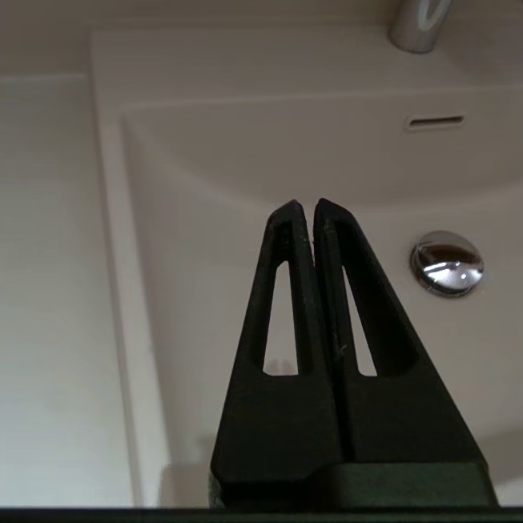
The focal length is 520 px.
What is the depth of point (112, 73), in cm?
43.0
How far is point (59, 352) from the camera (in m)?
0.34
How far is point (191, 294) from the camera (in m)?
0.40
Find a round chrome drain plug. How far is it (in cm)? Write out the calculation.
Location: (444, 255)
Endpoints: (421, 238), (471, 289)
Size in pixels = √((471 − 421)² + (289 − 238)²) = 71 px
Real size ≈ 6.6 cm
Depth = focal length × real size ÷ size in pixels = 520 × 6.6 ÷ 71 = 48.3 cm
